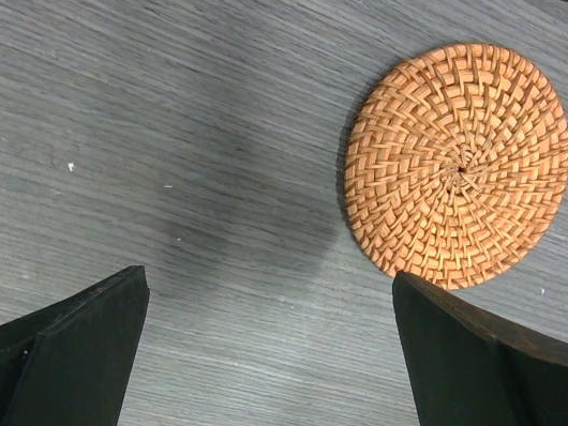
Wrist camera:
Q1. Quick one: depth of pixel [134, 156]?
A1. 16.1 centimetres

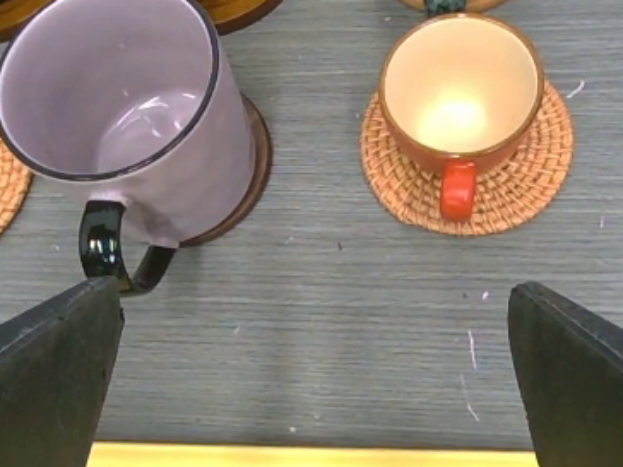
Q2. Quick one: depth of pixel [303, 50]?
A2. 35.0 centimetres

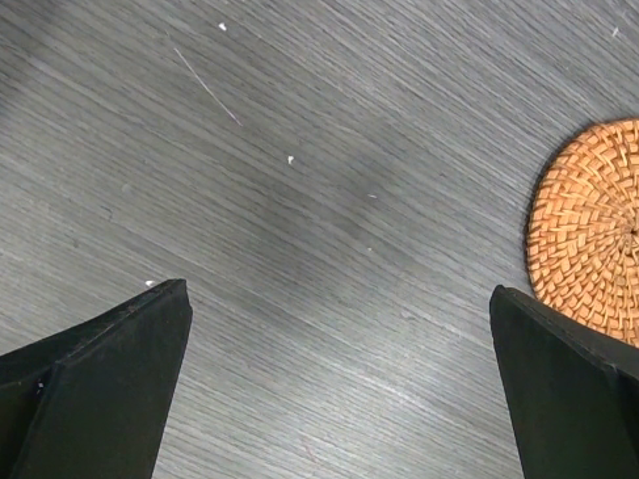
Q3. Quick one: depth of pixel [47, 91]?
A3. 18.9 centimetres

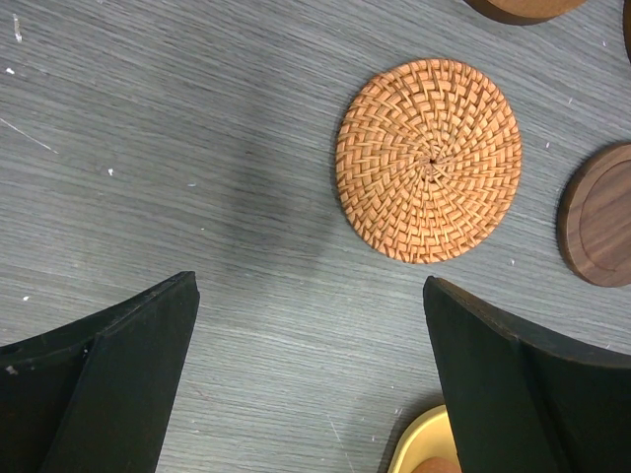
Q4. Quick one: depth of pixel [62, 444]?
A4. 7.1 centimetres

